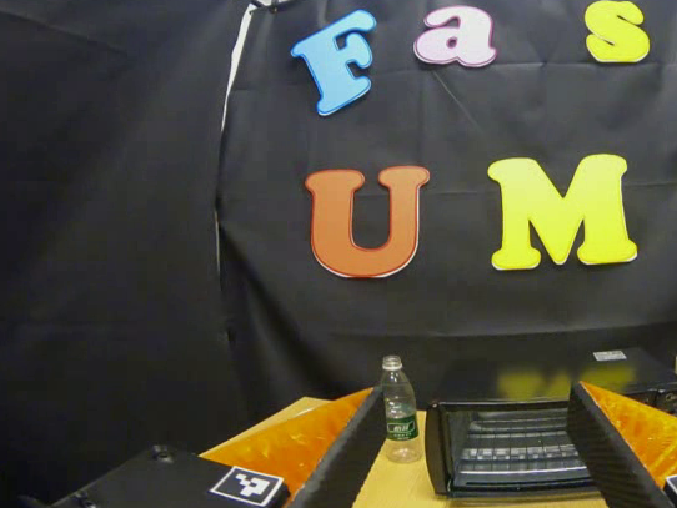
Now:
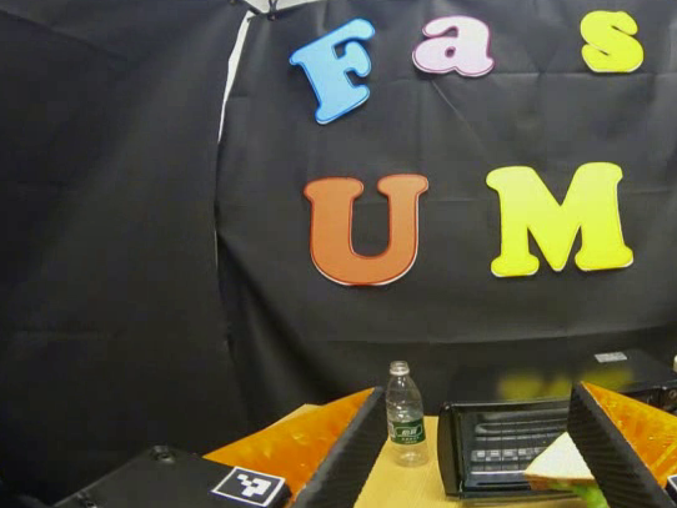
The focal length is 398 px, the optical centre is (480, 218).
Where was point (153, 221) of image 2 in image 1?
[154, 214]
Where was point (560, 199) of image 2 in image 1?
[562, 191]
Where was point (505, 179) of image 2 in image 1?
[507, 170]
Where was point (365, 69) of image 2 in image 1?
[366, 60]
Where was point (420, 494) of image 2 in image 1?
[409, 492]
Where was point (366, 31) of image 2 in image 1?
[367, 23]
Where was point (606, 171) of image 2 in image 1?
[610, 163]
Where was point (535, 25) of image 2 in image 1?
[538, 15]
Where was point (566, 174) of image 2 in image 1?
[569, 165]
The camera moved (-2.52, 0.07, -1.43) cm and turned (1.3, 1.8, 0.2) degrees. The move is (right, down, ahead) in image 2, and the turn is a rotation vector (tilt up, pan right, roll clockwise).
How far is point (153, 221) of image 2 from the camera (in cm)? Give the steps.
Same point in image 1: (154, 214)
Lens distortion: too large to triangulate
Depth: about 65.6 cm
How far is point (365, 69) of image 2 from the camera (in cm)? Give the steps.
Same point in image 1: (366, 60)
Lens distortion: too large to triangulate
Depth: about 97.3 cm
